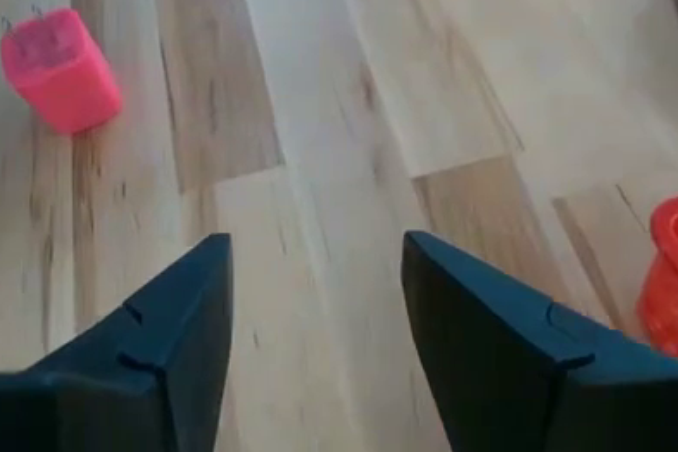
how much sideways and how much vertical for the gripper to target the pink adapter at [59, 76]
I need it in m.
left 0.09, then up 0.01
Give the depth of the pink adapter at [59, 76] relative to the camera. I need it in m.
0.21
